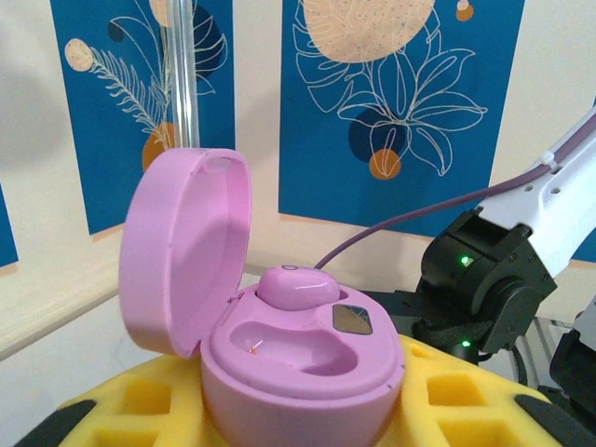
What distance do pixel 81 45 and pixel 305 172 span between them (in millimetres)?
463

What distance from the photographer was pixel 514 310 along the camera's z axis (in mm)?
247

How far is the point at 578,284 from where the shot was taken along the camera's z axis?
25.46 inches

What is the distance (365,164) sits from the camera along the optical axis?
2.413ft

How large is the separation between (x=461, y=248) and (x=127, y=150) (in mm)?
669

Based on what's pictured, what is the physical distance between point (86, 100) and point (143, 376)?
2.290 ft

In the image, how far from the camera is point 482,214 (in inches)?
11.39

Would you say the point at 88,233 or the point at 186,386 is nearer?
the point at 186,386

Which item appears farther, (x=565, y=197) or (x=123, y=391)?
(x=565, y=197)

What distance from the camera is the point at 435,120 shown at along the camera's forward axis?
0.664m

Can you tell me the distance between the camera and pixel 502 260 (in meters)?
0.248

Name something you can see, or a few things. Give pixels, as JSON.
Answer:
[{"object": "open pink charging case", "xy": [303, 368]}]

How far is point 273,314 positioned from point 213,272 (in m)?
0.023

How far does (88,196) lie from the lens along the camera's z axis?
0.661m

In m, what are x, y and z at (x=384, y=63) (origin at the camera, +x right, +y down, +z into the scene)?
(0.157, -0.291, 0.672)

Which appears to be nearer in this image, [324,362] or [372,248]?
[324,362]

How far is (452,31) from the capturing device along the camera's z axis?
618mm

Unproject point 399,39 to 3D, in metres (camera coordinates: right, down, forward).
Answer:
(0.181, -0.326, 0.651)
